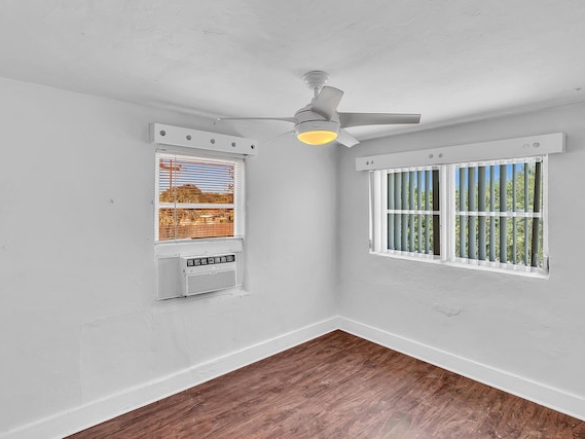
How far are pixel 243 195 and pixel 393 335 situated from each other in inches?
86.3

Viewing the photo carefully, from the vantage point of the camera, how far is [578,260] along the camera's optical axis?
94.5 inches

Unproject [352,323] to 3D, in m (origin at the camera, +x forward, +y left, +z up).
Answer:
(3.90, -0.72, -1.25)

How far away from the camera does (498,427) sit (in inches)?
88.0

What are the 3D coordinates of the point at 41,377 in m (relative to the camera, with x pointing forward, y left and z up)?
(2.08, 1.61, -1.02)

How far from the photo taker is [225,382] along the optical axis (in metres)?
2.79

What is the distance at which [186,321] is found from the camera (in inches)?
107

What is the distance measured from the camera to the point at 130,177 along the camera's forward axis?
96.0 inches

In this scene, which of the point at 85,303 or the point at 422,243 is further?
the point at 422,243

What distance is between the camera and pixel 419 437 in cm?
214

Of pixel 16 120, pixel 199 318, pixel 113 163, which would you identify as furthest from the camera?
pixel 199 318

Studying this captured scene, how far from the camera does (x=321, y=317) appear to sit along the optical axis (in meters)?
3.88

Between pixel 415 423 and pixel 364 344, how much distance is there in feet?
4.26

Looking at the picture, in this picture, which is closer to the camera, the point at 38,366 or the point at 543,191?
the point at 38,366

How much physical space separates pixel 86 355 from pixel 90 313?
0.94 ft

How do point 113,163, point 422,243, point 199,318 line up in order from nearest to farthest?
point 113,163
point 199,318
point 422,243

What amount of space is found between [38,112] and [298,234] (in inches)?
96.2

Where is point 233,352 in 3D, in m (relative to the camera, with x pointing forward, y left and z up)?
(3.03, 0.55, -1.24)

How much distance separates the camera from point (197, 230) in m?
2.83

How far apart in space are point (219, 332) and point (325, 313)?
1.46m

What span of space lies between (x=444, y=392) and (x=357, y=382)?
706 mm

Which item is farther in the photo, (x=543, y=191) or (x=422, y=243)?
(x=422, y=243)

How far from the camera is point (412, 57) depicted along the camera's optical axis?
1683mm
